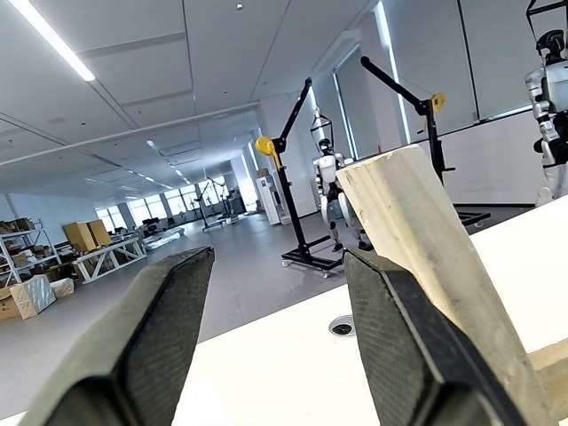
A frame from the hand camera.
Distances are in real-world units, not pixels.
What is the direct line distance between pixel x=416, y=272 and pixel x=402, y=210?
Answer: 0.02 m
Which lies at the greater depth: pixel x=544, y=136 or pixel x=420, y=233?
Answer: pixel x=544, y=136
How far into the scene is pixel x=460, y=298, counting from the camera?
Answer: 0.09 m
I need to know which of pixel x=402, y=210 and pixel x=287, y=336 is farther from the camera.
Answer: pixel x=287, y=336
distance from camera to pixel x=337, y=294?
Answer: 0.52 m
Work out how far pixel x=287, y=336 is from pixel x=420, y=233.
Answer: 0.38 m
Would you say pixel x=416, y=272 lies more than 0.04 m from where the camera is?
Answer: yes
